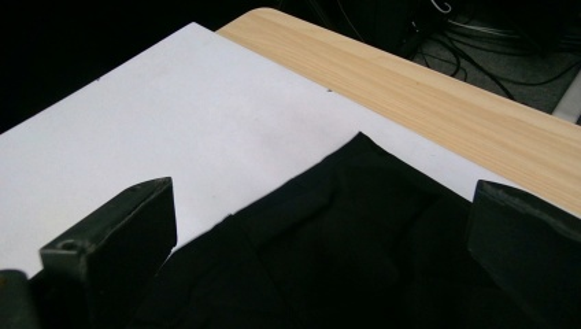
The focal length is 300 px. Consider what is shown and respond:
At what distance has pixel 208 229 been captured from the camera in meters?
0.188

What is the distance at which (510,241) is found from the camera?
0.073 metres

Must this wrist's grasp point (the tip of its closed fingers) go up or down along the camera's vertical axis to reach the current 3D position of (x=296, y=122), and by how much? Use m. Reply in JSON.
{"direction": "up", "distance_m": 0.042}

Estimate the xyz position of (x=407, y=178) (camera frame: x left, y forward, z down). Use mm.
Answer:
(-74, 186, 8)

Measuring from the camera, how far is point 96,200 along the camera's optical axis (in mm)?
213

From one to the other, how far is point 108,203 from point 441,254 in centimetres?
15.7

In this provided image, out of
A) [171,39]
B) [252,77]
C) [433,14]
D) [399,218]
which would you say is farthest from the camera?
[433,14]

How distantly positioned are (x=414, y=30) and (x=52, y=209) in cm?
132.9

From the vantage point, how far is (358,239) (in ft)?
0.561

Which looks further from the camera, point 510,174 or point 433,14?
point 433,14

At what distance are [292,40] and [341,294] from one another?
28.3cm

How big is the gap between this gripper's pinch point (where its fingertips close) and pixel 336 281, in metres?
0.072

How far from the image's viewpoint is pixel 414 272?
0.155m

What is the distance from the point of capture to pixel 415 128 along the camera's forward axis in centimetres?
24.4

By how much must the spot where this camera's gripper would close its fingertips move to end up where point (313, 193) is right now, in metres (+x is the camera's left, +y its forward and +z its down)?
(-0.006, 0.077, 0.010)

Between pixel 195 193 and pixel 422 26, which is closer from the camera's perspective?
pixel 195 193

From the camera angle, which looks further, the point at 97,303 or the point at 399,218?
the point at 399,218

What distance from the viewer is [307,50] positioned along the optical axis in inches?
12.82

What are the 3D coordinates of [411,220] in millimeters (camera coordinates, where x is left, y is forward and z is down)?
(-71, 172, 31)

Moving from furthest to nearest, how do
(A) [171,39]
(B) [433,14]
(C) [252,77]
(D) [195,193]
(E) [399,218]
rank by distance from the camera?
1. (B) [433,14]
2. (A) [171,39]
3. (C) [252,77]
4. (D) [195,193]
5. (E) [399,218]

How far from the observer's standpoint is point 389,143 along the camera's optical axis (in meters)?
0.211

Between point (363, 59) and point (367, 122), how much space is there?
0.112 meters

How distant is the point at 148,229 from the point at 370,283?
0.400ft

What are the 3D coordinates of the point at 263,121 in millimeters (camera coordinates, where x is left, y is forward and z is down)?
(21, 239, -36)

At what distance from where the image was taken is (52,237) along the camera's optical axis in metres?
0.199

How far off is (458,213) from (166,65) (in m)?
0.289

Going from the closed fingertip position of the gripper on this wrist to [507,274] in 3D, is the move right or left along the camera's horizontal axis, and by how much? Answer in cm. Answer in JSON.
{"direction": "right", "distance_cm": 4.6}
